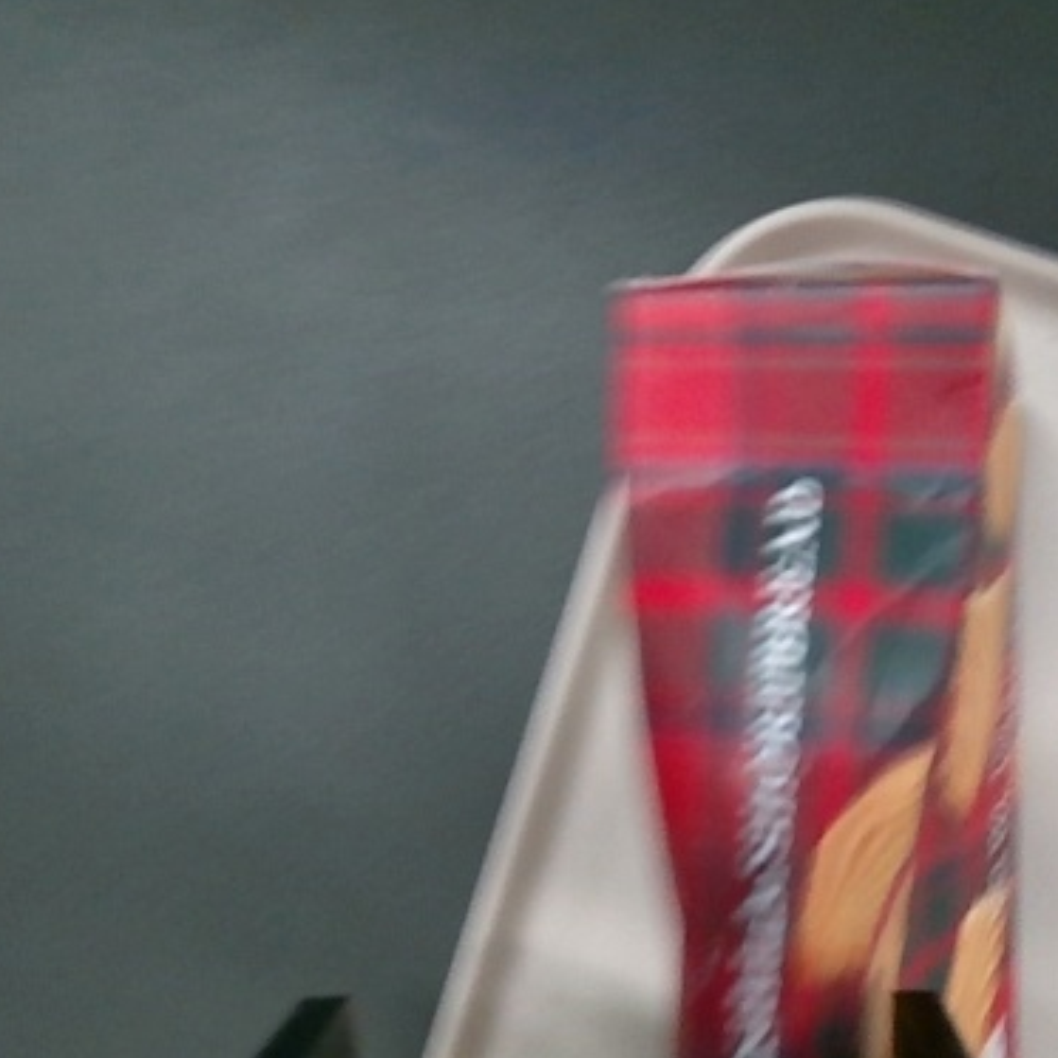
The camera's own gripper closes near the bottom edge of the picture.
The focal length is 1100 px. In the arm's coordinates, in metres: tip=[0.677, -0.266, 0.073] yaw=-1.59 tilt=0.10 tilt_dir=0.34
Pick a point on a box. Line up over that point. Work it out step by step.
Box: at (815, 679)
Spot straight below the gripper: (645, 892)
Gap right in the image: about 0.028 m
Gap up in the image: about 0.053 m
Image right, in the arm's axes = (cos(yaw), sin(yaw)) = (cos(-1.59), sin(-1.59)) = (-0.019, -1.000)
Image up, in the arm's axes = (-sin(yaw), cos(yaw)) = (1.000, -0.019)
Move = gap right * image right + gap up * image up = 0.028 * (-0.019, -1.000) + 0.053 * (1.000, -0.019) = (0.052, -0.029) m
Goal = tip + move = (0.677, -0.266) + (0.052, -0.029) = (0.729, -0.295) m
Distance to move = sqrt(0.052^2 + (-0.029)^2) = 0.060 m
Lined up before moving (within 0.02 m)? 0.060 >= 0.02, so no
